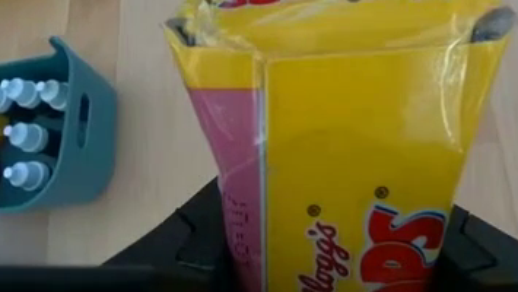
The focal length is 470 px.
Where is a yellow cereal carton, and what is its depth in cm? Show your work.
Location: (336, 37)
Edge pixels: (190, 95), (458, 177)
Span in pixels = √((458 − 190)² + (177 − 95)²) = 280 px
Actual span ≈ 3.4 cm
Depth = focal length × actual span ÷ span in pixels = 470 × 3.4 ÷ 280 = 5.7 cm
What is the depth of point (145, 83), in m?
0.33
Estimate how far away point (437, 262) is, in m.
0.07
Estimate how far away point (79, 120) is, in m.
0.28
